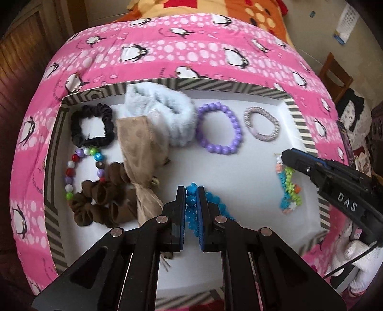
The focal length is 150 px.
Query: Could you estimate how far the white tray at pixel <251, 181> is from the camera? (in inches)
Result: Close to 6 in.
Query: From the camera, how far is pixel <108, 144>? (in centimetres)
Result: About 15 cm.
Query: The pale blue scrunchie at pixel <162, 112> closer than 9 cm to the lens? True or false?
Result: false
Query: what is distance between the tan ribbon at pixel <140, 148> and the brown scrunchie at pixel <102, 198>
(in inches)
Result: Roughly 2 in in a straight line.
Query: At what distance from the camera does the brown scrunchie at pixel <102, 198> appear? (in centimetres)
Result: 11 cm, roughly.
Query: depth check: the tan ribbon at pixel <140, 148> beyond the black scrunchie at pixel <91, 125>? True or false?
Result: false
